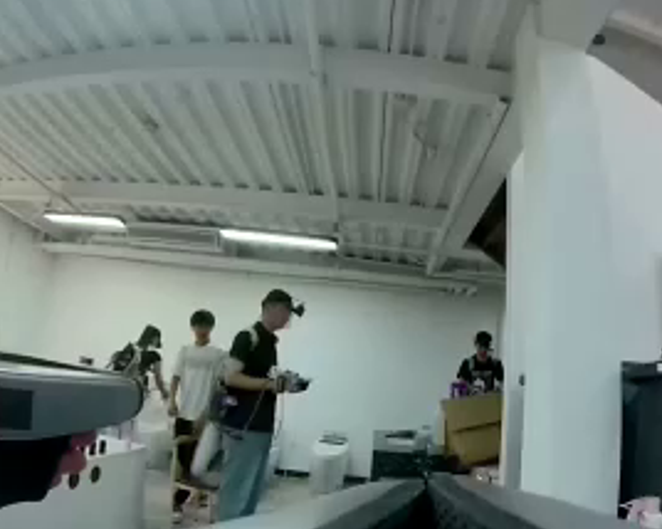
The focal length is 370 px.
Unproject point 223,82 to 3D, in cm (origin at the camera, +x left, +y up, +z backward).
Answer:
(71.7, 114.9, -233.7)

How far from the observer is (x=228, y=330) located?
4.57 metres

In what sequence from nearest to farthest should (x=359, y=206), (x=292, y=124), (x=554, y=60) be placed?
(x=554, y=60), (x=292, y=124), (x=359, y=206)

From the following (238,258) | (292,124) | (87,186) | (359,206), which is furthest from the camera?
(238,258)

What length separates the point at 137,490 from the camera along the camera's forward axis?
7.933 ft

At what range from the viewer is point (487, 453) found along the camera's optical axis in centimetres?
197.5

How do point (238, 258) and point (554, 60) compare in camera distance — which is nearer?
point (554, 60)

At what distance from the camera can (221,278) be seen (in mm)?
4774

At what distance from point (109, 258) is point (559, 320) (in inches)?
216.01

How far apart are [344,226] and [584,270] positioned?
2834 millimetres

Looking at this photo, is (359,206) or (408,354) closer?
(359,206)

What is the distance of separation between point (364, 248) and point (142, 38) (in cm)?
296.7

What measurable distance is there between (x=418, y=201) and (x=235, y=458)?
2.51 m

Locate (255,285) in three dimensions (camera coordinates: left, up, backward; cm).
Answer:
(93.3, -25.4, -470.8)

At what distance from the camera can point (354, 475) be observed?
4038 millimetres

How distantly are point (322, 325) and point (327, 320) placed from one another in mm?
86

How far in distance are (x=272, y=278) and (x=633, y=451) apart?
4.26 m

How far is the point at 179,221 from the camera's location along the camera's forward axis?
4439mm

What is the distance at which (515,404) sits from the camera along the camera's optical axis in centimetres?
167.0

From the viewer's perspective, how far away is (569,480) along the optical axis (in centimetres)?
77.6

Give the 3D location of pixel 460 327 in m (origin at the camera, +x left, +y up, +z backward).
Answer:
(-1.603, -0.791, -4.413)

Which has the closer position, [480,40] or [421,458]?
[480,40]

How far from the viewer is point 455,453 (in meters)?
2.01
